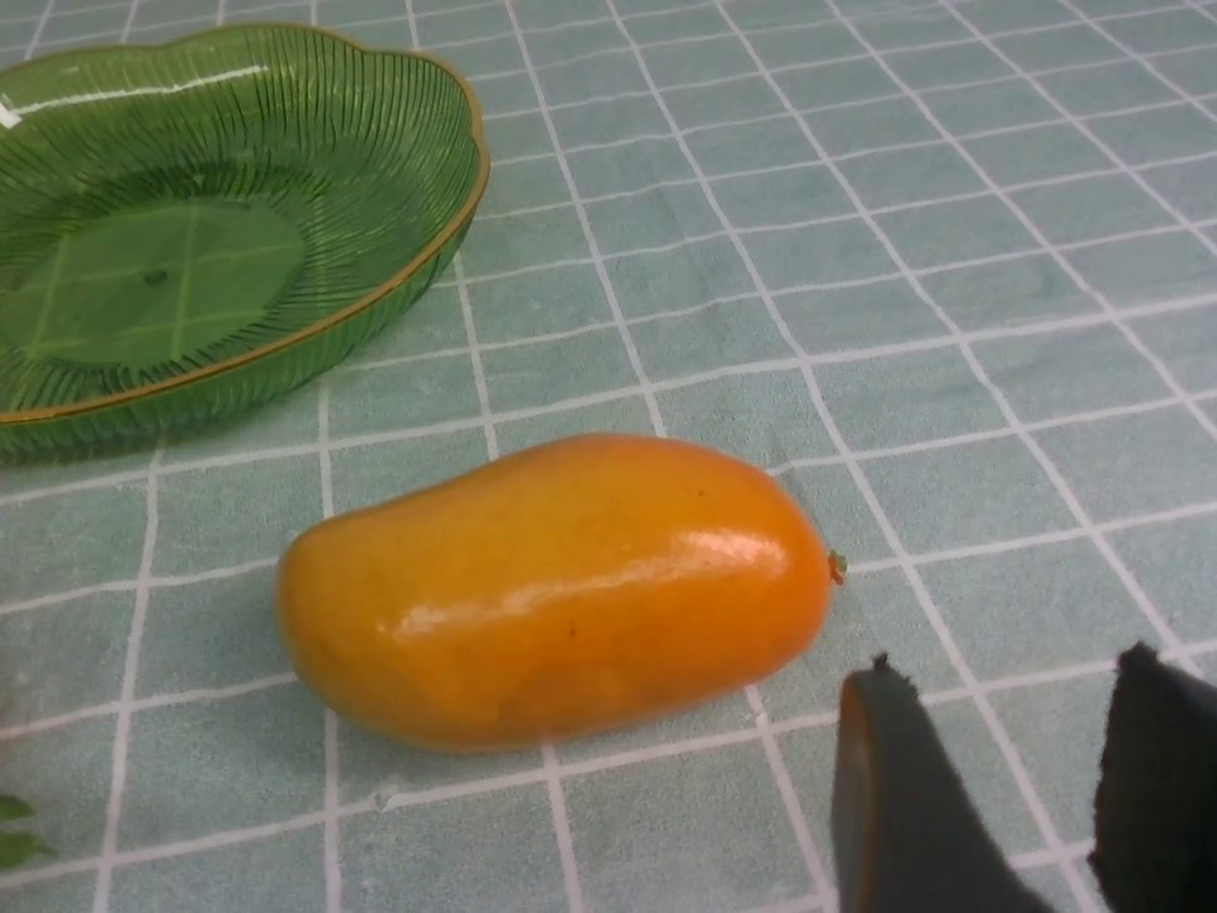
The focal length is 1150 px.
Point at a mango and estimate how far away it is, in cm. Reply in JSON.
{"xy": [539, 604], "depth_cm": 22.6}
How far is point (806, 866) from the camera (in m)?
0.226
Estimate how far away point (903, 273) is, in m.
0.374
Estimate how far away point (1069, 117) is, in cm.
43.8
